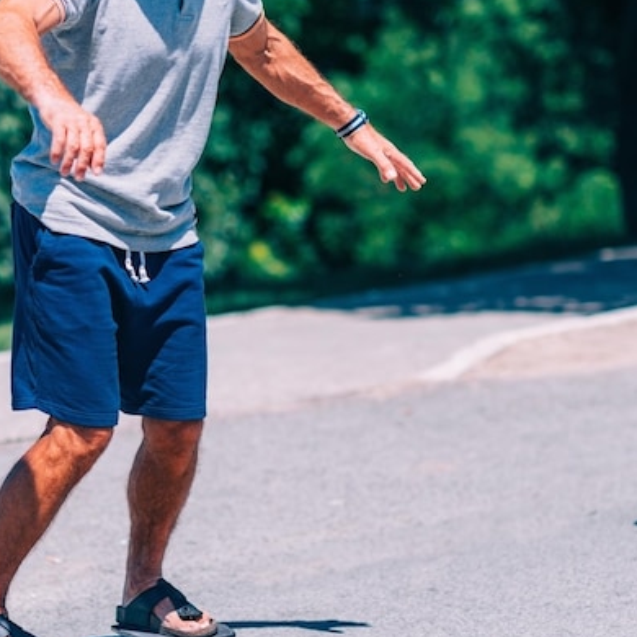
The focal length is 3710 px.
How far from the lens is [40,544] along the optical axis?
11.7 m

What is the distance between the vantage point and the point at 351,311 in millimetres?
22189

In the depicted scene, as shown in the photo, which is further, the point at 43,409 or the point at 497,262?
the point at 497,262

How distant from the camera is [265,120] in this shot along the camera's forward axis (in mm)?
60661

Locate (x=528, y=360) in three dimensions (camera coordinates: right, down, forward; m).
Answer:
(1.01, 0.20, 17.91)

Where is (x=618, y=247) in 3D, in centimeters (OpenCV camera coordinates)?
(233, -55, 2884)

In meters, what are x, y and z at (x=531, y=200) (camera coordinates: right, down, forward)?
(4.18, -2.32, 72.67)

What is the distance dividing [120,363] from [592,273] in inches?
657

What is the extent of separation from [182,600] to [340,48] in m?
60.9

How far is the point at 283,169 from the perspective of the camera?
6711 centimetres

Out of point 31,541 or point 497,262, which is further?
point 497,262

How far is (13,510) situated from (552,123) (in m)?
48.3

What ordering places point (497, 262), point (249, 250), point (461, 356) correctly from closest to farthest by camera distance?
point (461, 356)
point (497, 262)
point (249, 250)

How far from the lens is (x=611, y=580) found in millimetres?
10589

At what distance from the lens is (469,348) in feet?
60.6

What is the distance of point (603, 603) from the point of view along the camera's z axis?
10129 mm

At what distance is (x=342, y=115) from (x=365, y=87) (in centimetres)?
5949

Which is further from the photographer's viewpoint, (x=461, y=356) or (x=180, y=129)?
(x=461, y=356)

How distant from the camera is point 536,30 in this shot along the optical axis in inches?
2414

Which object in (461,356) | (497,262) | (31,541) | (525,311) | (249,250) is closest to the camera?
(31,541)

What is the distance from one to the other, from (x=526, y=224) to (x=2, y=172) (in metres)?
29.1

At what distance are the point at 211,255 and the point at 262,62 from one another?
40743 millimetres

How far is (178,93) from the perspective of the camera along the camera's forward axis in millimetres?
8537
